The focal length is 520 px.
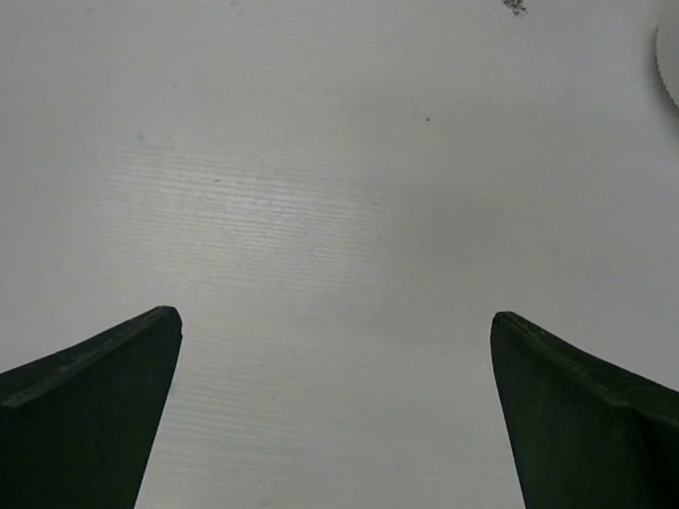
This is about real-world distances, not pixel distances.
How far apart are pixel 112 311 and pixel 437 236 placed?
8.04 inches

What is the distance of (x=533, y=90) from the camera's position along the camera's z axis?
1.173 ft

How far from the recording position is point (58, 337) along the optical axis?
303 millimetres

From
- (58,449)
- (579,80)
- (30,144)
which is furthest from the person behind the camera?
(579,80)

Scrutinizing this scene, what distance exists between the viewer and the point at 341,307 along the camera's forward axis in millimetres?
315

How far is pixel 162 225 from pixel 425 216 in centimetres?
16.6

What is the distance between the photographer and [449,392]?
0.31m

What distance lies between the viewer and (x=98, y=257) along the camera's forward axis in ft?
1.03

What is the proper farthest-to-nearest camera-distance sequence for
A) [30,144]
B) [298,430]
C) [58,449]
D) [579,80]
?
[579,80]
[30,144]
[298,430]
[58,449]

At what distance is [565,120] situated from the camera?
13.91 inches

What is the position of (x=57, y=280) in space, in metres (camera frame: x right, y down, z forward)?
(-0.169, 0.016, 0.310)

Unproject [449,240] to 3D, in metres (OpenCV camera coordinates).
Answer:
(0.071, -0.009, 0.329)

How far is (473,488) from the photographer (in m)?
0.29

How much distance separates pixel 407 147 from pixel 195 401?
0.679ft

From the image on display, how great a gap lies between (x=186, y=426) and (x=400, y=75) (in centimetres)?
26.4

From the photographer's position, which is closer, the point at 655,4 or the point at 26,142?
the point at 26,142

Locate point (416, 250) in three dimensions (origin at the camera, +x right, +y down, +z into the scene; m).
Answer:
(0.049, -0.002, 0.326)

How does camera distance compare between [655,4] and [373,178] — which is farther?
[655,4]

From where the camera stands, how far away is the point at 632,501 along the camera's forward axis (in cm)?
7.3

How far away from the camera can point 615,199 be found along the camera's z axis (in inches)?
13.45

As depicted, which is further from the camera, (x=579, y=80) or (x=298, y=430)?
(x=579, y=80)

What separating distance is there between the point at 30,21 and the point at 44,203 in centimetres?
13.1

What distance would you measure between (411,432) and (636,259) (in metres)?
0.19
